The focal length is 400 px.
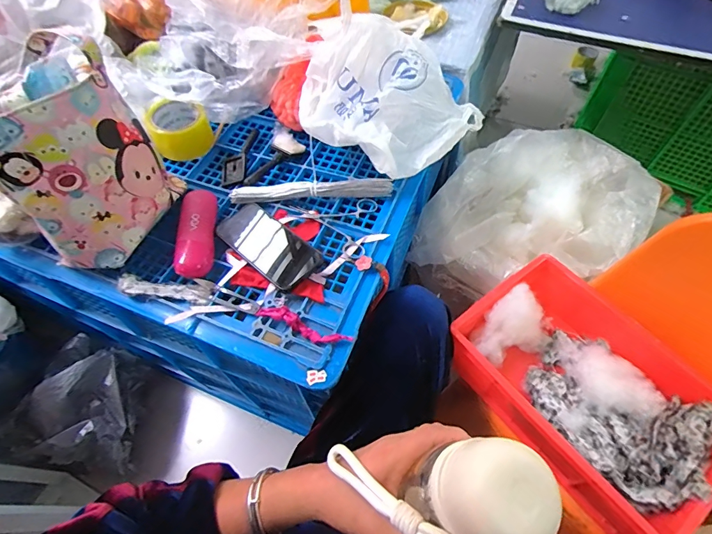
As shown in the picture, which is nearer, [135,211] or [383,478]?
[383,478]

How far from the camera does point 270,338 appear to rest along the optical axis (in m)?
0.50

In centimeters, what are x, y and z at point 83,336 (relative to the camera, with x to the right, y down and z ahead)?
(-56.7, 14.6, 82.4)

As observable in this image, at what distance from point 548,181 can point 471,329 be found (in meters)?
0.36

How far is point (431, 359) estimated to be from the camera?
1.795 ft

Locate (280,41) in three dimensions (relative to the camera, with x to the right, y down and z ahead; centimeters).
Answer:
(-11.0, -33.2, 58.2)

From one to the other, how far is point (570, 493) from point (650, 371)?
23.0cm

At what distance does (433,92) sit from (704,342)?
554 millimetres

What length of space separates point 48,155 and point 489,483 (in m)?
0.55

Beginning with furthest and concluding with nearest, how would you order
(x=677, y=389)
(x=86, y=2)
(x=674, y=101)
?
(x=674, y=101), (x=86, y=2), (x=677, y=389)

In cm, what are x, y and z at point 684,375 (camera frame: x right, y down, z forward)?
(49.0, 16.2, 59.0)

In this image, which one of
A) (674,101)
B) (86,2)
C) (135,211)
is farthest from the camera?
(674,101)

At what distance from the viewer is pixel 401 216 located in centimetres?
60.4

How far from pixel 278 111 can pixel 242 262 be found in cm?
30.1

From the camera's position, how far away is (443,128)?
0.63 m

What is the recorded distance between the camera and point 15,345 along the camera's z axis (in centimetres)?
70.6

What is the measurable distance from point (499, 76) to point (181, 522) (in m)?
1.47

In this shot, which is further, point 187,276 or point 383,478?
point 187,276

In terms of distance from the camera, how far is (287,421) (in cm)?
89.9

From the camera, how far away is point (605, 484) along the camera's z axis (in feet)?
1.64

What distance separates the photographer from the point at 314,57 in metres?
0.61

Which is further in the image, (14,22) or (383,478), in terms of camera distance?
(14,22)

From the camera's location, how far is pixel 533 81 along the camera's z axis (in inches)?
59.53
